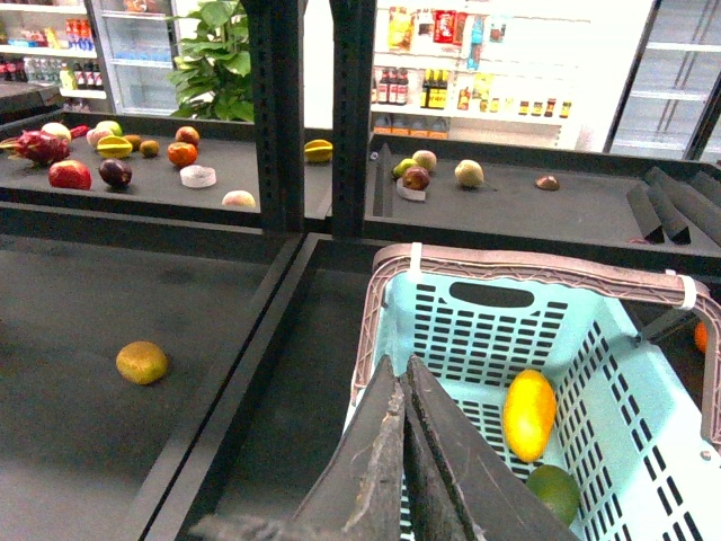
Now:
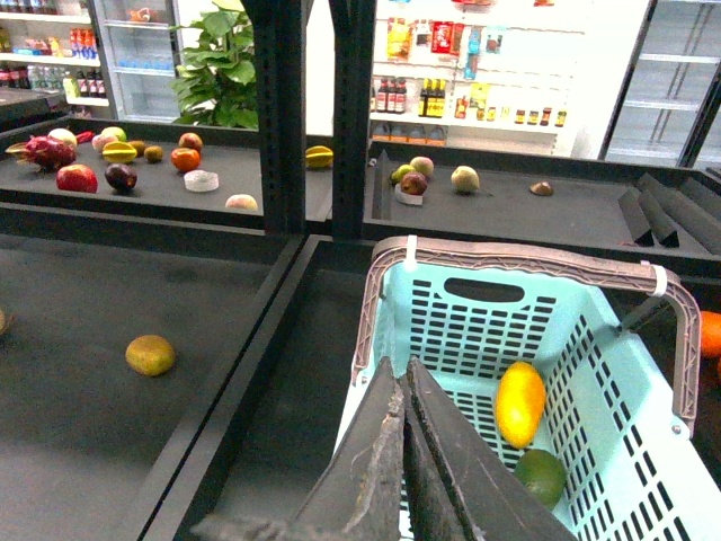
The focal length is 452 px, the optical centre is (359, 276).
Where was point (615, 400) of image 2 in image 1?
[634, 417]
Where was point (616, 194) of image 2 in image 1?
[624, 188]
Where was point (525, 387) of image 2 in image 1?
[534, 396]
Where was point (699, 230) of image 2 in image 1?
[711, 226]
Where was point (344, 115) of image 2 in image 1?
[343, 108]
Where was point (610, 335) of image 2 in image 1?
[627, 345]
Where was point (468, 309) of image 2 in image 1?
[474, 314]
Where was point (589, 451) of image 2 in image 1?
[605, 469]
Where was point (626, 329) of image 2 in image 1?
[646, 340]
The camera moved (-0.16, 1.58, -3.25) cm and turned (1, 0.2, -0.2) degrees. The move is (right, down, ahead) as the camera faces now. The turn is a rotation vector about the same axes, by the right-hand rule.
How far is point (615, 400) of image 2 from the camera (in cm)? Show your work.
In image 1: (634, 417)
Lens distortion: small
With the camera's turn undone = (634, 417) rotated by (-1, -0.2, 0.2) degrees = (633, 426)
Shift in y = 426 − 400 = 26 px
Pixels from centre = 426 − 276 = 150 px
Depth = (focal length × move down − pixels from centre × move ahead) / shift = (452 × 1.58 − 150 × (-3.25)) / 26 = (714.16 − (-487.5)) / 26 = 1201.66 / 26 = 46.2 cm
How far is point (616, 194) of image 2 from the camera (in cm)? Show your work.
In image 1: (624, 188)
Lens distortion: small
With the camera's turn undone = (624, 188) rotated by (-1, -0.2, 0.2) degrees = (621, 197)
Shift in x = 621 − 616 = 5 px, too small to triangulate
Depth ≈ 147.2 cm
